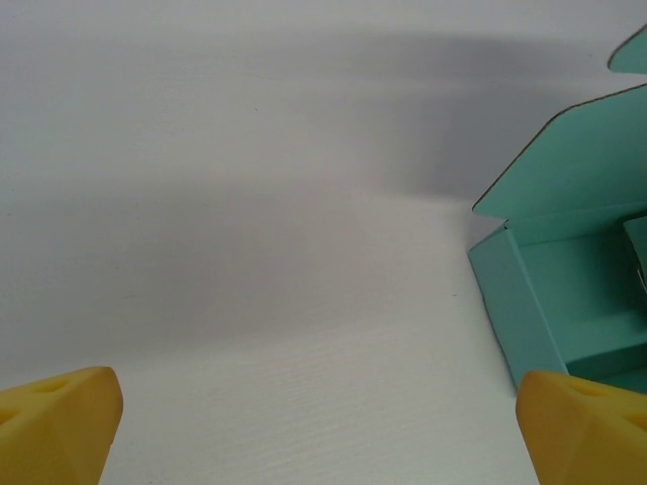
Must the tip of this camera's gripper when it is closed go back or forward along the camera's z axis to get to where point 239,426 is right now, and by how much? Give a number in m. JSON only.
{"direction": "forward", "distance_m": 0.112}

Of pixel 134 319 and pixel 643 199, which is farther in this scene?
pixel 643 199

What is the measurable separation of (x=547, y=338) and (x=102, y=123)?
288 mm

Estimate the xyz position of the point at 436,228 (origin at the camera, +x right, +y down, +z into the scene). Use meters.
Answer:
(0.081, -0.010, 0.277)

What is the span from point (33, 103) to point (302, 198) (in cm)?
17.0

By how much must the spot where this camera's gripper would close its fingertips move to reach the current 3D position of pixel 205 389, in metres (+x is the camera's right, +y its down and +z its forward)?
(-0.062, 0.042, 0.114)

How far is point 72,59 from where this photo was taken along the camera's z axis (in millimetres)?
249

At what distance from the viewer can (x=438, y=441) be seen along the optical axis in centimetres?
22.9

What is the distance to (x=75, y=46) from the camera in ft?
0.829

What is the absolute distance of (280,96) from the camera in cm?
28.1

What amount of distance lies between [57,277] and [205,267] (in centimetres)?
7.6

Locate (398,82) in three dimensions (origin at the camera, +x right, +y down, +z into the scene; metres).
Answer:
(0.063, -0.127, 0.314)

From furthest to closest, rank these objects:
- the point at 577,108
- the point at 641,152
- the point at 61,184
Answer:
the point at 61,184, the point at 641,152, the point at 577,108

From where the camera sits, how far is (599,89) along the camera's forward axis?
379mm

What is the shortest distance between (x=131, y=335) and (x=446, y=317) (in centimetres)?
18.8

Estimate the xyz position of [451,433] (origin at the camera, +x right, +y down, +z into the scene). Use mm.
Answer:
(78, 113, 233)

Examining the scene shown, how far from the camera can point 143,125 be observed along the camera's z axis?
24.7 centimetres

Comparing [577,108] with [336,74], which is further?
[336,74]

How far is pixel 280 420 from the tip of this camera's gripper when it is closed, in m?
0.135

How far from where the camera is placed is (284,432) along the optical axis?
210mm

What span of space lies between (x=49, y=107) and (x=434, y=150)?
10.15 inches

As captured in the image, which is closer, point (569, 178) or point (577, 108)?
point (577, 108)

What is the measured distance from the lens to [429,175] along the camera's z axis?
0.292 m

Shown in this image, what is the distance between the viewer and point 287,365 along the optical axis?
22.2 cm

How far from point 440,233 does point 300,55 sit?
16.9 centimetres

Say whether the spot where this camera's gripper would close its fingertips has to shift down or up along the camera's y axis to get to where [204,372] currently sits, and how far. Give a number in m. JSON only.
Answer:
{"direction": "down", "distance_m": 0.034}

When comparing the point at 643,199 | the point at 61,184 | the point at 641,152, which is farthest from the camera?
the point at 643,199
